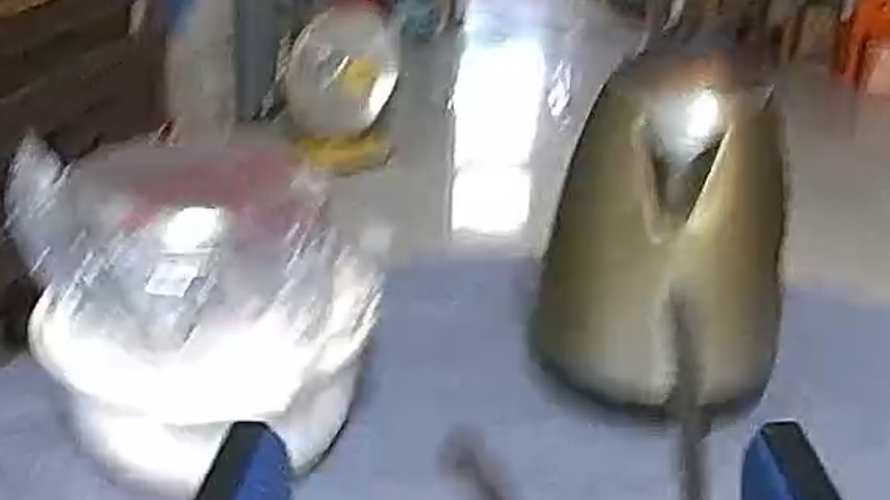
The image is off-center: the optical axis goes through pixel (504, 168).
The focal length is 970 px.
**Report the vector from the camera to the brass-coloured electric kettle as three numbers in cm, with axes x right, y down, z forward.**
(8.9, 0.8, 51.8)

